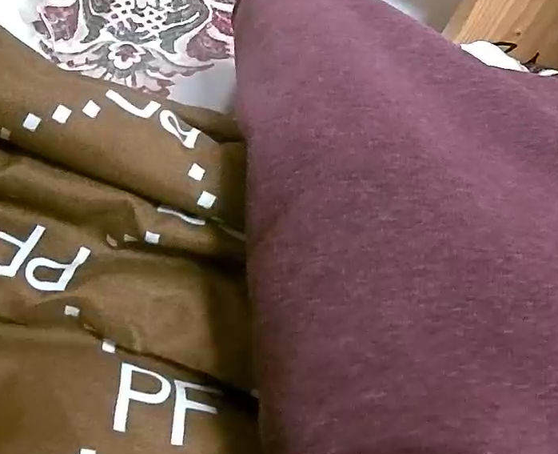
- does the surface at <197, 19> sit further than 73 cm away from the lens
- no
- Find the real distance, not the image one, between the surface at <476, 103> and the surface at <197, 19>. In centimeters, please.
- 17.7 cm
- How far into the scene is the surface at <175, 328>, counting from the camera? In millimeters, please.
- 179 mm
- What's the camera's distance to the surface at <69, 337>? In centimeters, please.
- 16.9 cm
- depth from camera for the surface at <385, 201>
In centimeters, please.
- 16.5 cm
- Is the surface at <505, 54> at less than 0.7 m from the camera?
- yes
